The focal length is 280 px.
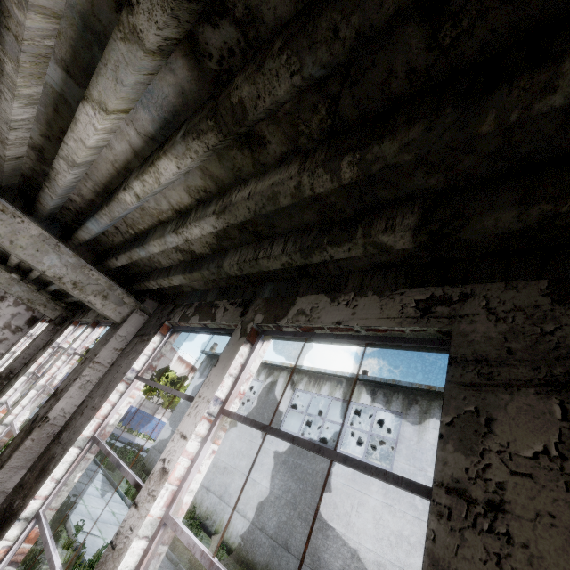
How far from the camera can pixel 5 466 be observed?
11.1 feet

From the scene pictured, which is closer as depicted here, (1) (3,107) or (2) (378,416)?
(1) (3,107)

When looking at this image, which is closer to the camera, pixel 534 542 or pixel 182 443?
pixel 534 542

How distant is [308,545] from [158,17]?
534 inches

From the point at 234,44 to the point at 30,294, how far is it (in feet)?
32.4

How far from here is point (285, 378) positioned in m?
15.8

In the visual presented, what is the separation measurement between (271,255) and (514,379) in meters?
1.72

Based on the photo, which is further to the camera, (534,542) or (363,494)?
(363,494)

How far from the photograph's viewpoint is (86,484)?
10844mm

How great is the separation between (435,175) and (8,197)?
5230 mm

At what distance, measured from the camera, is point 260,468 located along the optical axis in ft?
42.5

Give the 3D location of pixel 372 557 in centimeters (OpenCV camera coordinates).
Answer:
(271, 841, 881)

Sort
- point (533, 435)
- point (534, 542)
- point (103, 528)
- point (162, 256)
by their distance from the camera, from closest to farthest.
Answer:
point (534, 542)
point (533, 435)
point (162, 256)
point (103, 528)

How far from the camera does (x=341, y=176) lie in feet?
5.03

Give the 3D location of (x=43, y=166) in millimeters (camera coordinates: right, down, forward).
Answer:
(-2661, -1299, 3137)

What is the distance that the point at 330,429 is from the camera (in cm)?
2642

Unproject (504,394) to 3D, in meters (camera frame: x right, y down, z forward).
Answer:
(0.99, 0.49, 1.28)

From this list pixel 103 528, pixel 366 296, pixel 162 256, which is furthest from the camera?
pixel 103 528

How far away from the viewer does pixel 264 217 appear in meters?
2.29

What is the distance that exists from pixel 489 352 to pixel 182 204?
253 centimetres

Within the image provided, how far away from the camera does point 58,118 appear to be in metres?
2.39

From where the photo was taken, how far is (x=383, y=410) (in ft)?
38.2

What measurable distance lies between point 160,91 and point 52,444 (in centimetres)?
425
